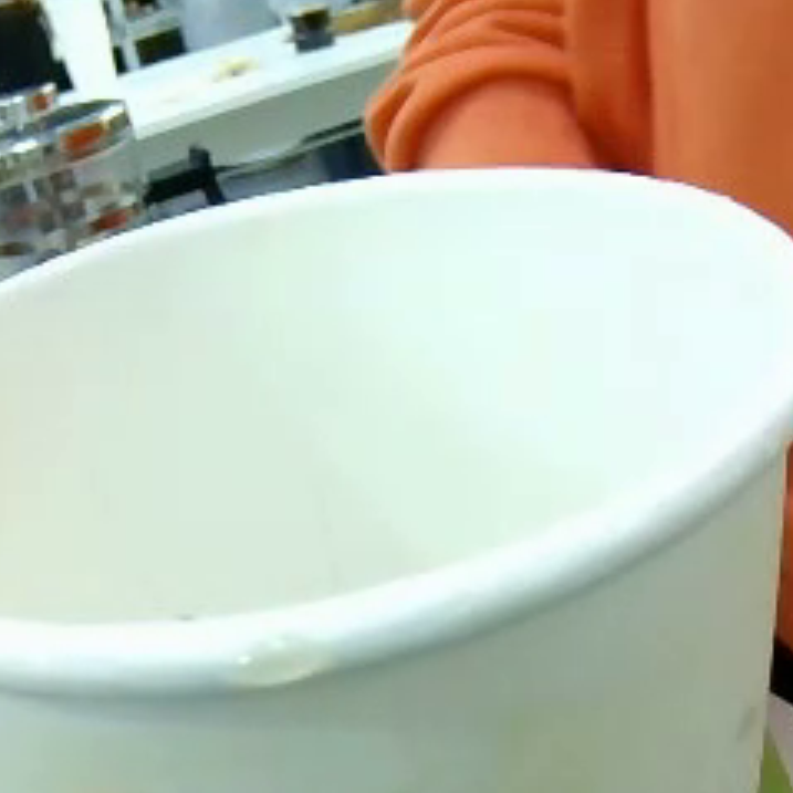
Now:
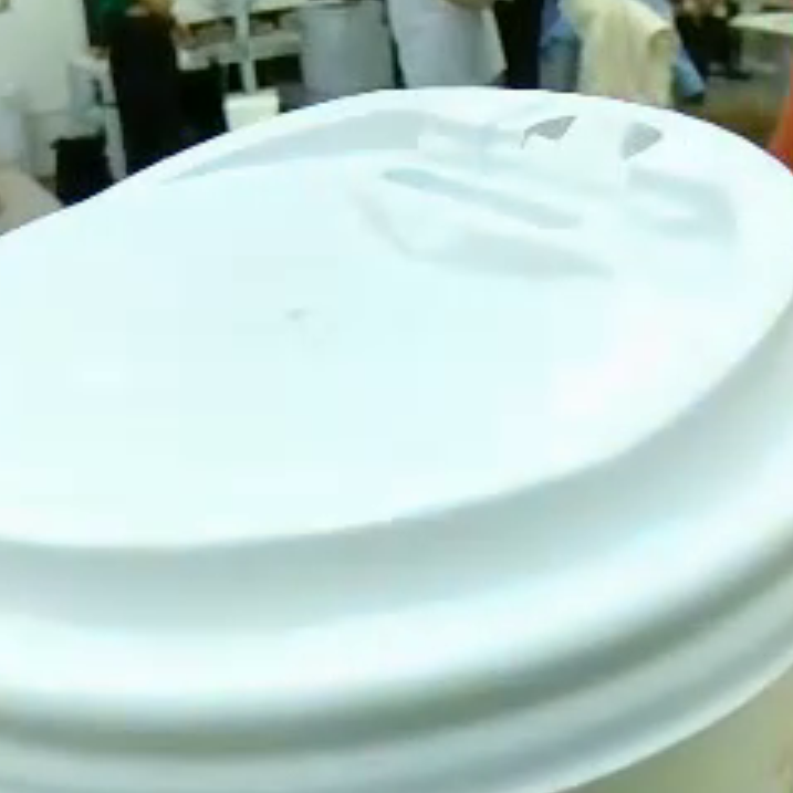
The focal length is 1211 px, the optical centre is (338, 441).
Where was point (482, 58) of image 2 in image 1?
out of view
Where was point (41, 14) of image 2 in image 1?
out of view
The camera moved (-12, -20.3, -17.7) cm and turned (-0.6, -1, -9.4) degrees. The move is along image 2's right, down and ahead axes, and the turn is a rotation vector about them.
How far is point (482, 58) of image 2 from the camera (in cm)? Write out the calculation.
In image 1: out of view, so can't triangulate
Depth by eye ≈ 312.3 cm
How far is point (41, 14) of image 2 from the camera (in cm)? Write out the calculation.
In image 1: out of view, so can't triangulate
Depth by eye ≈ 591.2 cm
